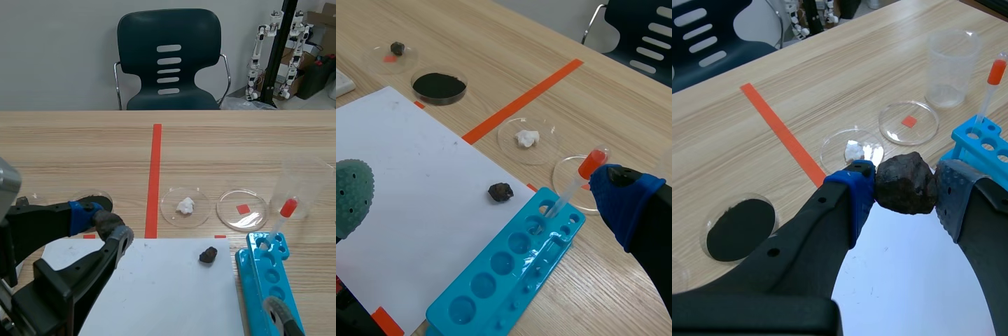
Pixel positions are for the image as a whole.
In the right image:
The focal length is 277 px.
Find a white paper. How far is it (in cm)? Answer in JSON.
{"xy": [906, 280], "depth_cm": 29.3}
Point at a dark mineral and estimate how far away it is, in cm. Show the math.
Pixel: (906, 182)
Edges: (875, 178), (937, 186)
Size in the image = sqrt((937 - 875)^2 + (186 - 178)^2) = 63 px
True size: about 3.2 cm
Depth = focal length * true size / size in the image = 277 * 3.2 / 63 = 14.1 cm
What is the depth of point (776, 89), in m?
0.489
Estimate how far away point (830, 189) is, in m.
0.111
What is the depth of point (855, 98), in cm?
46.7
